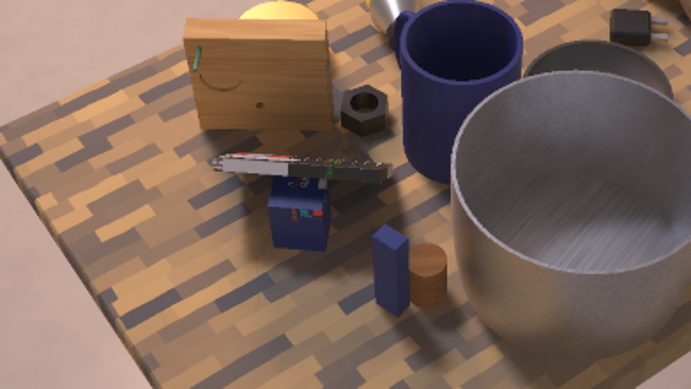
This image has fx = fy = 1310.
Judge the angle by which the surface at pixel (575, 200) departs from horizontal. 0 degrees
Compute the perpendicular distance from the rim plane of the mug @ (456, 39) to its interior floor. 12 centimeters
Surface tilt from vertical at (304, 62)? 0 degrees
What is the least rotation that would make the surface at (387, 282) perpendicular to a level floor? 0 degrees
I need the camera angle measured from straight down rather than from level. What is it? 39 degrees
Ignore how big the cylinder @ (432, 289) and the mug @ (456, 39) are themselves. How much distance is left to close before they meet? 9 centimeters
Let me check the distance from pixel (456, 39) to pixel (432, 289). 22 centimeters
